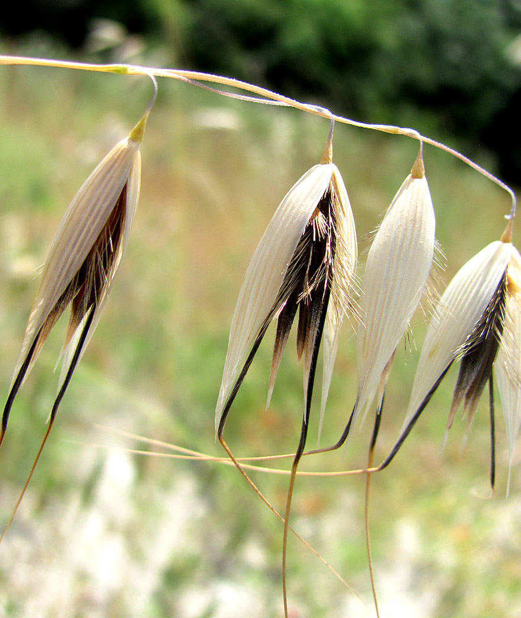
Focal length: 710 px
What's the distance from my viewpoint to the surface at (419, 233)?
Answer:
around 6.1 cm
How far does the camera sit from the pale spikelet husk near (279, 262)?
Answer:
around 5.9 cm
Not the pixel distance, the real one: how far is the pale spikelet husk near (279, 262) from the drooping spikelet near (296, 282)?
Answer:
around 0.3 cm
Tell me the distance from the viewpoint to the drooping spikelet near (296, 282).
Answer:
around 6.1 cm
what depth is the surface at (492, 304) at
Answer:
around 6.7 cm
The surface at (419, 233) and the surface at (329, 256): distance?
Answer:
around 0.8 cm
